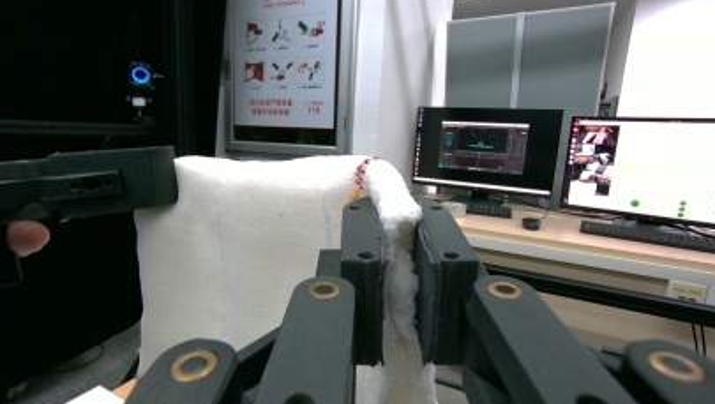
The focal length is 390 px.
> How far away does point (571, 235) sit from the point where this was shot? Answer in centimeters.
~128 centimeters
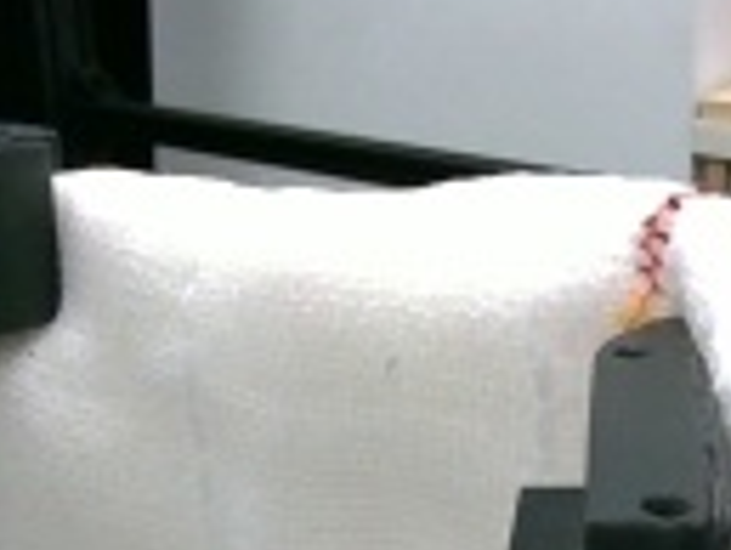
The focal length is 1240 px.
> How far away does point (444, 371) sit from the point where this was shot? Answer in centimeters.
~13 centimeters
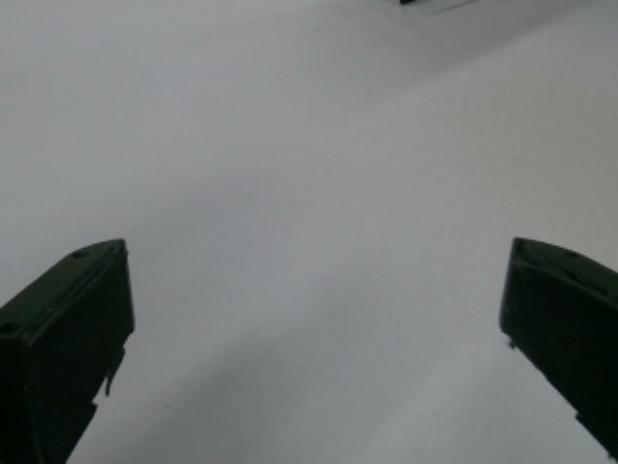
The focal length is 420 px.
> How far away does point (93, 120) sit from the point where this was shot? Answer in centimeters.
~20 centimeters
